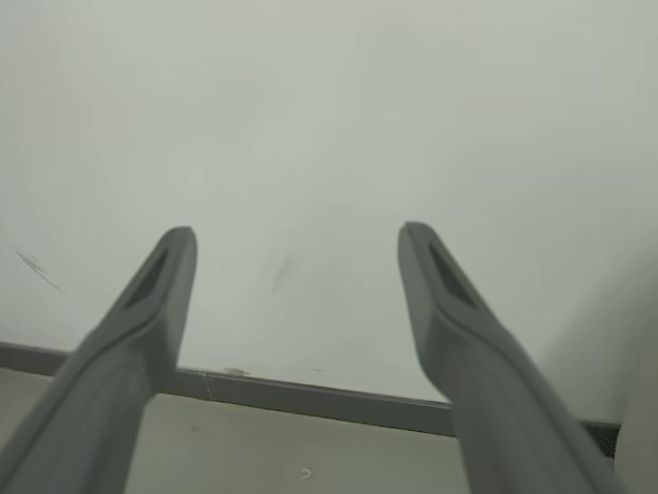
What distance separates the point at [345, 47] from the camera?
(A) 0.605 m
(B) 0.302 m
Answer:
B
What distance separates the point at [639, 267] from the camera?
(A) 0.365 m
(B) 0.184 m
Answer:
A
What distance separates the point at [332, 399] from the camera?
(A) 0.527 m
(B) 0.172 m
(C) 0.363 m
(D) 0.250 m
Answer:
A
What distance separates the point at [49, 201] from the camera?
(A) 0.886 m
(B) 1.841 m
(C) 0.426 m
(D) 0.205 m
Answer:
C
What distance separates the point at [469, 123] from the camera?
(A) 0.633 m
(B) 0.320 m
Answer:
B
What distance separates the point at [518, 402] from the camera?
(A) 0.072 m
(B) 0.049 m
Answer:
A
